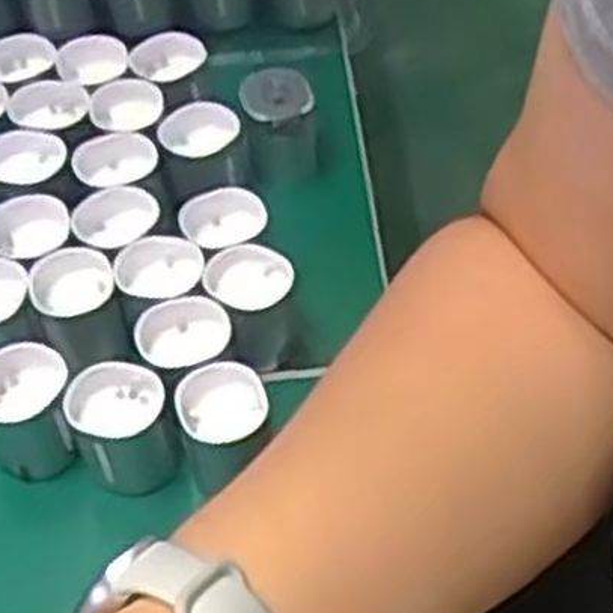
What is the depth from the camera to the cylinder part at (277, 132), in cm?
47.1
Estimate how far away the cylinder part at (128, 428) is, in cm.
38.4
